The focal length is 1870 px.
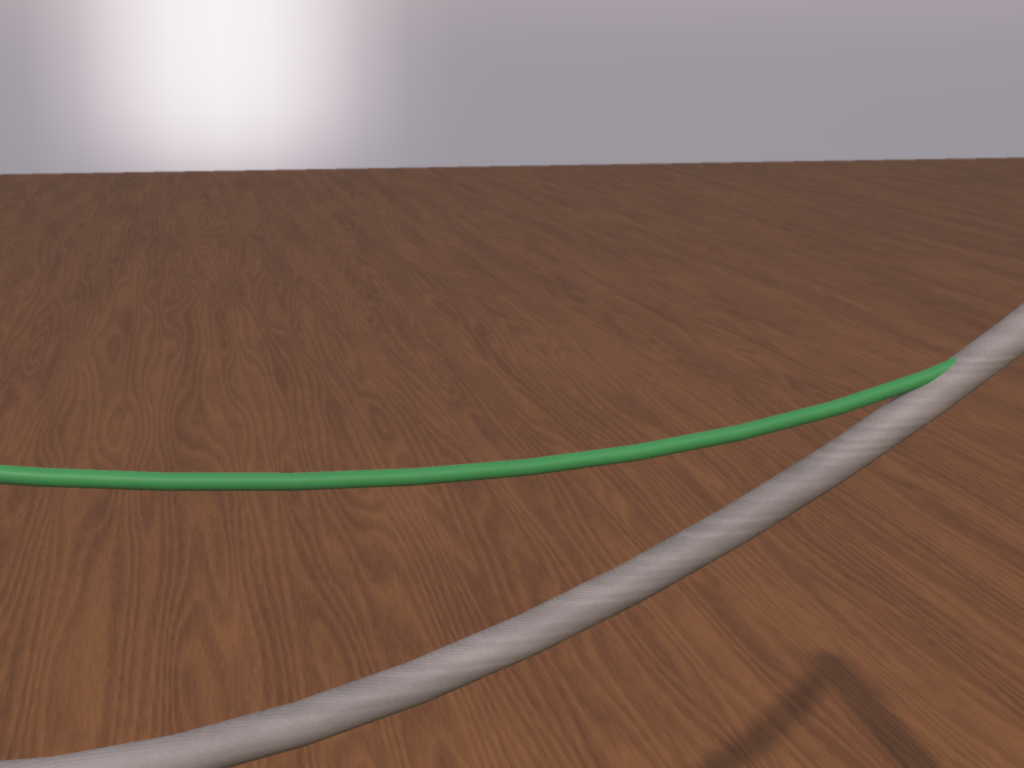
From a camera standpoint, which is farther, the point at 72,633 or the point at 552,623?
the point at 72,633

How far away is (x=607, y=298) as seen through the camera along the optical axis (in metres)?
2.248

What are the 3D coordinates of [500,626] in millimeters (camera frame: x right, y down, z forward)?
(-2, 51, 390)

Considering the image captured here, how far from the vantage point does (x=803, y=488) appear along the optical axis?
409mm

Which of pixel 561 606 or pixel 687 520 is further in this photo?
pixel 687 520

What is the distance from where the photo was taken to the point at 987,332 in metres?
0.427

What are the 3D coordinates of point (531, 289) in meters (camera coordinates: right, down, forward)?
(0.024, -0.118, 2.327)

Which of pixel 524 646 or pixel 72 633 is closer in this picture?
pixel 524 646

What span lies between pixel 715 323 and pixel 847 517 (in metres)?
0.830

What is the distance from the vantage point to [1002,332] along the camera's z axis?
1.392 feet

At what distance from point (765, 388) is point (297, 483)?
134.6 centimetres

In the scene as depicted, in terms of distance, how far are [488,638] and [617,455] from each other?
0.047m

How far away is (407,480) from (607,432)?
1.133 m

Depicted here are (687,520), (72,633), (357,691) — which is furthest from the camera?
(687,520)

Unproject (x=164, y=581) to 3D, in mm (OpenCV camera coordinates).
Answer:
(-205, 116, 1101)

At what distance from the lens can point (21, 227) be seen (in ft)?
10.105

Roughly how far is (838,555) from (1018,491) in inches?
8.72

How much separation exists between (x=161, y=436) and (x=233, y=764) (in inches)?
45.17

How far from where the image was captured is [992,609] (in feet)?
3.421

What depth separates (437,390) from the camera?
5.511ft

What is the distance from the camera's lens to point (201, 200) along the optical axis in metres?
3.555

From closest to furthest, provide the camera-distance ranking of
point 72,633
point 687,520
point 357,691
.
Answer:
point 357,691
point 72,633
point 687,520

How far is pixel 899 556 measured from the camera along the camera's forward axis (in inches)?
45.19
